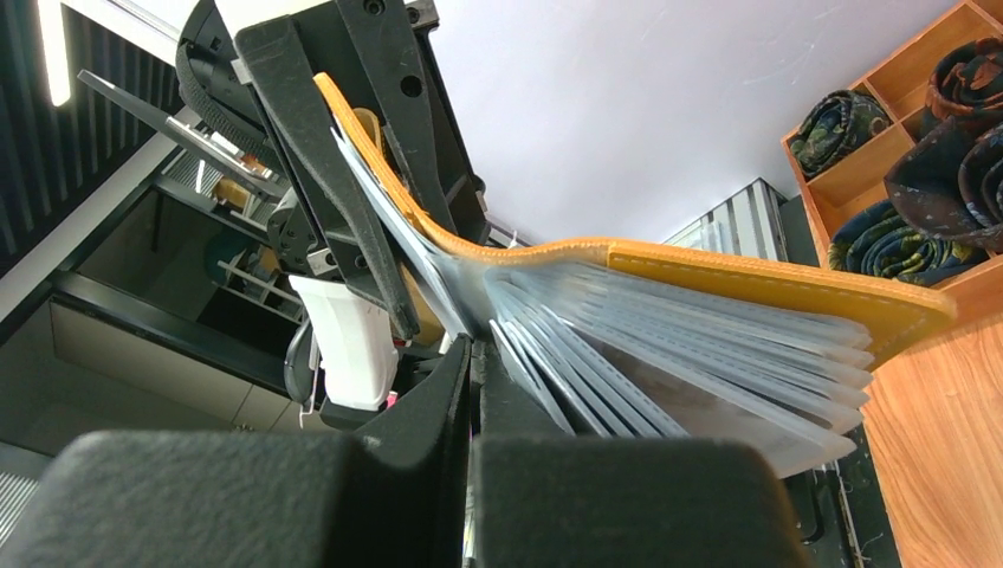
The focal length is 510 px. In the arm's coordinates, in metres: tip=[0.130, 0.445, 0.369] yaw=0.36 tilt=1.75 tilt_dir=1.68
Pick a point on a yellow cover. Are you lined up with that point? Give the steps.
Yellow cover: pixel (904, 310)
Going straight down, the gripper lands at: (476, 347)
Error right in the picture ≈ 0.082 m
Error up in the picture ≈ -0.053 m (measured in the arm's xy plane; from this camera angle, the point appears above the landing spot)
Picture right, in the arm's axes = (cos(yaw), sin(yaw)) = (cos(0.36), sin(0.36)) = (0.936, 0.352)
Picture up, in the arm's axes = (-sin(yaw), cos(yaw)) = (-0.352, 0.936)
Move = error right × picture right + error up × picture up = 0.082 × (0.936, 0.352) + (-0.053) × (-0.352, 0.936) = (0.095, -0.021) m
Target = tip + move = (0.130, 0.445) + (0.095, -0.021) = (0.225, 0.424) m
Length of the move = √(0.095² + (-0.021)²) = 0.097 m
Lined up (within 0.02 m)? 0.097 ≥ 0.02, so no
